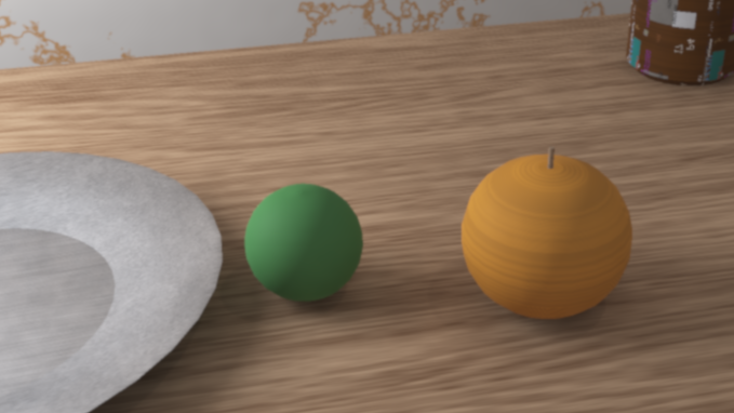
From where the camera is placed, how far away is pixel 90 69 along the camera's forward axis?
73.8 cm

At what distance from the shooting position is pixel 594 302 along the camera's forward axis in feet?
1.439

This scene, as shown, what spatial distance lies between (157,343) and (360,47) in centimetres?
38.6

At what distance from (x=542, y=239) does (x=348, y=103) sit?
28.2 cm

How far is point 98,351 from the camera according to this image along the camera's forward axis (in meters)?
0.443

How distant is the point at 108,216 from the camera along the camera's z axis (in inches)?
21.19

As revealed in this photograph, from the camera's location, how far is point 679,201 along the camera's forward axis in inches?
21.51

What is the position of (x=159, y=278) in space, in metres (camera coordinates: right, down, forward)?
(-0.101, 0.035, 0.484)

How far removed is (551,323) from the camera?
0.458 m

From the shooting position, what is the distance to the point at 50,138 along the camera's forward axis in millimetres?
643

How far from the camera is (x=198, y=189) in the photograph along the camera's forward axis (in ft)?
1.901

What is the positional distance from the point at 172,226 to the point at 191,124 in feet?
0.500

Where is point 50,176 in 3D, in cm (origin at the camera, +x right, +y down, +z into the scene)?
(-18.0, -1.7, 56.6)

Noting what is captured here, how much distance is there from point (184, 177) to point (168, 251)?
3.96 inches

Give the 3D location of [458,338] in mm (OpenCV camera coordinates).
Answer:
(43, 61, 452)

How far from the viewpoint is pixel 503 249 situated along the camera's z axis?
16.76 inches
